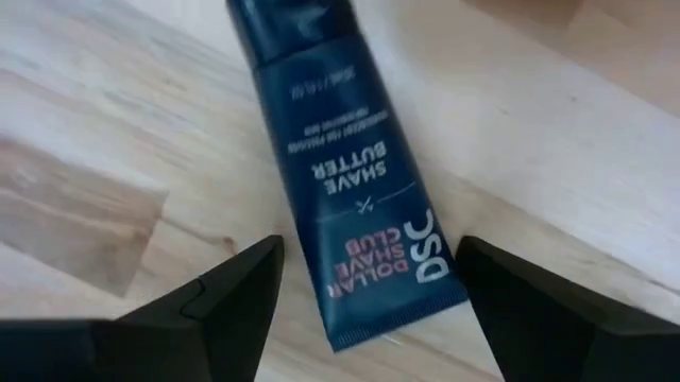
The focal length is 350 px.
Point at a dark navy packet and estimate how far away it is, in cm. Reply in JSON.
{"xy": [378, 258], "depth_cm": 8.3}
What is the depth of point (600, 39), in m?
0.08
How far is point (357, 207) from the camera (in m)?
0.08
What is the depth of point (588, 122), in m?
0.09
